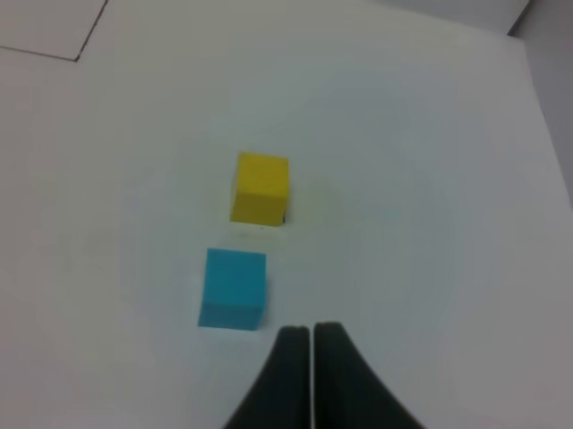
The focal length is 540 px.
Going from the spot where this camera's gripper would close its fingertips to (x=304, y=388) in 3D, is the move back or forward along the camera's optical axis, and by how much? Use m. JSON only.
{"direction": "back", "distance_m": 0.030}

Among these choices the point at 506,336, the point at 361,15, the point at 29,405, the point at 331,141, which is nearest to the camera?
the point at 29,405

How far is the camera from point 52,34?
1.688 feet

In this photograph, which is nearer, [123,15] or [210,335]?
[210,335]

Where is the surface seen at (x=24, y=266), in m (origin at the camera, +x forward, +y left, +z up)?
(0.372, 0.178, -0.035)

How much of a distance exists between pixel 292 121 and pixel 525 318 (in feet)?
0.866

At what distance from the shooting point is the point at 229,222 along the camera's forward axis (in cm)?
43.2

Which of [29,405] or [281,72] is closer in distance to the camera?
[29,405]

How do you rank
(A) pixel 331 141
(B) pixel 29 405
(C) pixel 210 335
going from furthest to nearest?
(A) pixel 331 141, (C) pixel 210 335, (B) pixel 29 405

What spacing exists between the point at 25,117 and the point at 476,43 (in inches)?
20.29

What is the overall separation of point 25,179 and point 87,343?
0.144m

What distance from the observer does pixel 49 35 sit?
513 mm

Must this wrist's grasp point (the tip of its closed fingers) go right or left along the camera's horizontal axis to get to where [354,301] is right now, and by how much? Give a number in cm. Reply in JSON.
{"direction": "right", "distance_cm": 4.8}

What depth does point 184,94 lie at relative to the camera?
19.95 inches

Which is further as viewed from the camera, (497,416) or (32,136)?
(32,136)

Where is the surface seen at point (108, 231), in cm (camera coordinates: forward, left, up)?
(40.3, 13.2, -1.2)

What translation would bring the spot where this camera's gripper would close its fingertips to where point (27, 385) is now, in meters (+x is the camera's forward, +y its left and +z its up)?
(0.207, 0.158, -0.072)

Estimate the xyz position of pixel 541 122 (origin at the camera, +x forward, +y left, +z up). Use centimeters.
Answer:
(60.4, -27.7, 10.1)

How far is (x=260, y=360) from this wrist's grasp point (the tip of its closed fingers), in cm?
26.0

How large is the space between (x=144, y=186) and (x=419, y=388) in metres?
0.256

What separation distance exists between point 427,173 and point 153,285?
0.276 metres

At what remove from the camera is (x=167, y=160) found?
455 millimetres

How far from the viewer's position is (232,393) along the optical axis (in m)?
0.352

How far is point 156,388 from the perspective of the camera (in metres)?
0.343

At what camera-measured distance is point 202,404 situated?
344 mm

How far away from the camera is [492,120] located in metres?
0.588

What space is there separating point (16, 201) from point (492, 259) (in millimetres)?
382
